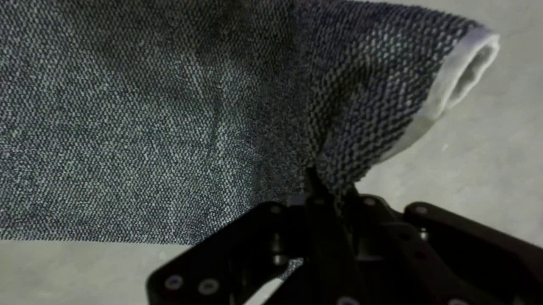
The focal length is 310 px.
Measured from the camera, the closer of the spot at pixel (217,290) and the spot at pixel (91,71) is the spot at pixel (217,290).
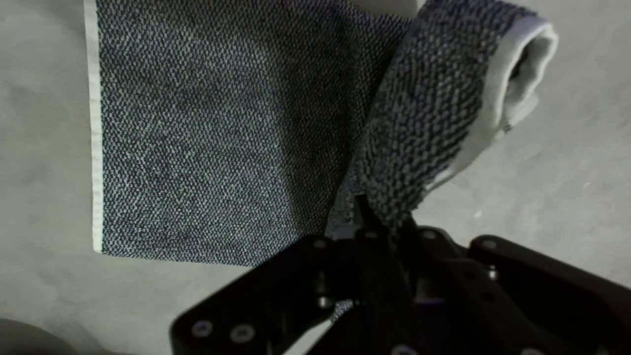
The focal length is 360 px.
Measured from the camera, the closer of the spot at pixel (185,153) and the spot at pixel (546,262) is the spot at pixel (546,262).
